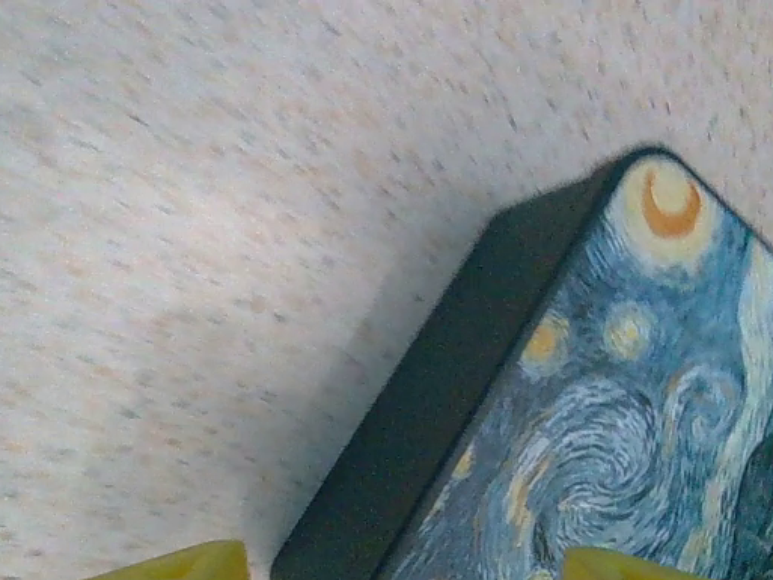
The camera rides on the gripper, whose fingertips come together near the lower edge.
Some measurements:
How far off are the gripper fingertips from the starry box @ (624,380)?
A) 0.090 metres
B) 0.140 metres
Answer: A
